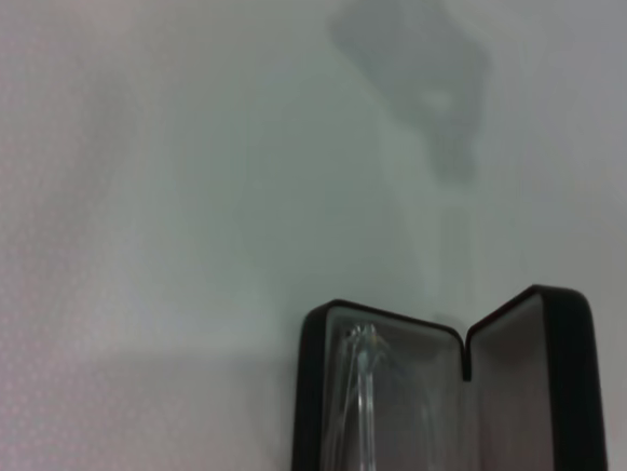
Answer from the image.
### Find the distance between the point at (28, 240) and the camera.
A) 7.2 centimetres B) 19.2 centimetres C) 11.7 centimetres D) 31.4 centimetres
B)

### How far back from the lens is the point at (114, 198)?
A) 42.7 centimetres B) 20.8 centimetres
B)

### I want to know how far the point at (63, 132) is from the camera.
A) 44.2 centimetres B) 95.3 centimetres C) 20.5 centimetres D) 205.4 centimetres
C)

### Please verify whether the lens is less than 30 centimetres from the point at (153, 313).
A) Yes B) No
A)

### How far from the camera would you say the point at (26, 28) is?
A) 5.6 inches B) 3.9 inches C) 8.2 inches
C)

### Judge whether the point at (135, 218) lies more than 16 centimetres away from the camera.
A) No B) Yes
B)

